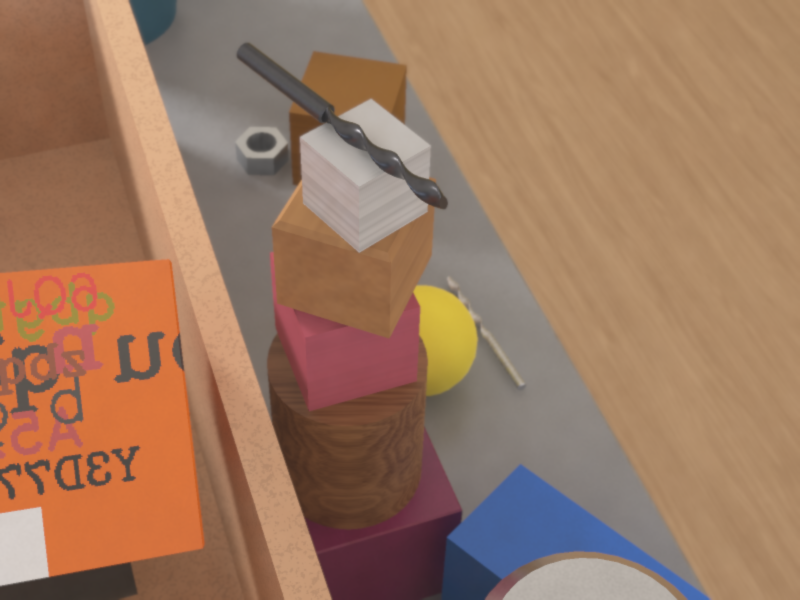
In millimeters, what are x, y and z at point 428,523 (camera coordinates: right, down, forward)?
(9, 67, 396)

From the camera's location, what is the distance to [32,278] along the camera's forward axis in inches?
11.89

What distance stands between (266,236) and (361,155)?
241mm

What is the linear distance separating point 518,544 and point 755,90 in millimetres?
1449

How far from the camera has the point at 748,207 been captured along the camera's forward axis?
1585mm

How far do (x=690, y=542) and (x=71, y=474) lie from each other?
1.057 metres

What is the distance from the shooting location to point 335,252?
0.315 metres

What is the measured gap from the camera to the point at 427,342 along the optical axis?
18.00 inches

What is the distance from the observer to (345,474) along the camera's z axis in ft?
1.215

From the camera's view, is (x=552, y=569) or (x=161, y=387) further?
(x=161, y=387)

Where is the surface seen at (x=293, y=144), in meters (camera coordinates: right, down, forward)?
(-0.043, -0.063, 0.540)

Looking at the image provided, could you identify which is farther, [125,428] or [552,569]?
[125,428]

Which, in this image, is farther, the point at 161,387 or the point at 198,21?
the point at 198,21

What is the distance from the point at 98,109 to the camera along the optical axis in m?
0.557

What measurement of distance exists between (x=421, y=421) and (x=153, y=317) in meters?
0.095

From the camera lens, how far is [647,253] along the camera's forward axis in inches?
60.29

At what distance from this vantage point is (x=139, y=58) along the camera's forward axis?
0.421 meters
